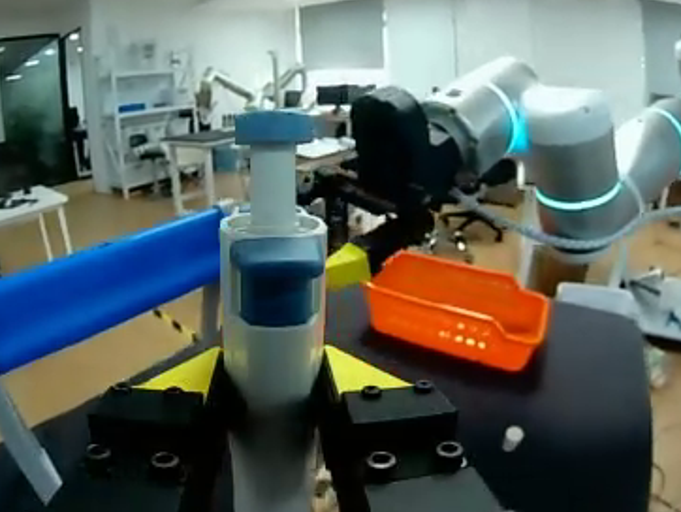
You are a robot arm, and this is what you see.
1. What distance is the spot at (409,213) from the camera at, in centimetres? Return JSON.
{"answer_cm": 30.5}
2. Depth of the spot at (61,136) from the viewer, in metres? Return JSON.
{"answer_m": 4.547}
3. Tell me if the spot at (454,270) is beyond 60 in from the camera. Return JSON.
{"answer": false}
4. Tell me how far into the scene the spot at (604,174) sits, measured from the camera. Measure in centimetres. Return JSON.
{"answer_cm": 32.0}
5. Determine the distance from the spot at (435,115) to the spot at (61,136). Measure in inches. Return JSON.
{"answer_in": 238.2}
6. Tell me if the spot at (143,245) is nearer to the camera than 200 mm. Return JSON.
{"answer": false}
